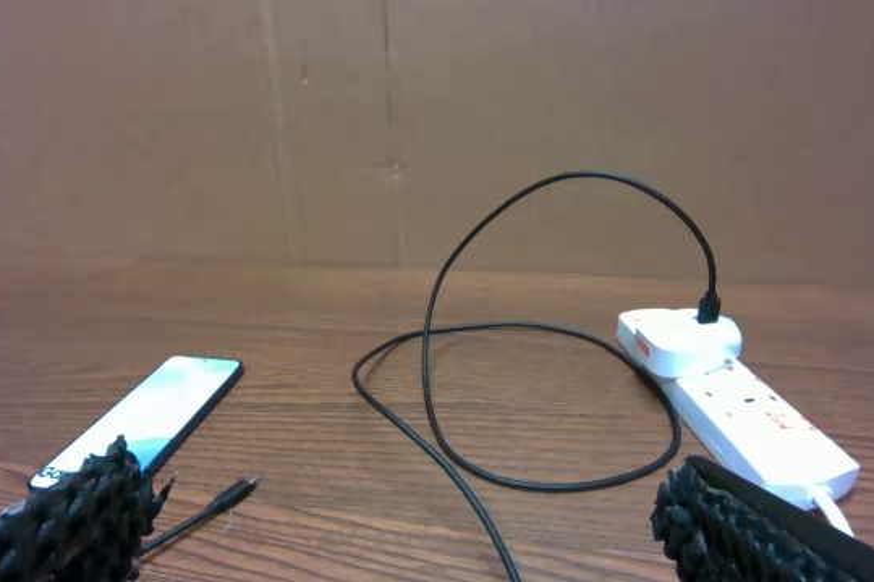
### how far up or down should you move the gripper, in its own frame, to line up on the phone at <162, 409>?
18.2 cm down.

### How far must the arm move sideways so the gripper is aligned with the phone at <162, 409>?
20.0 cm to the left.

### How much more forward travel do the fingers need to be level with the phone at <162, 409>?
25.5 cm.

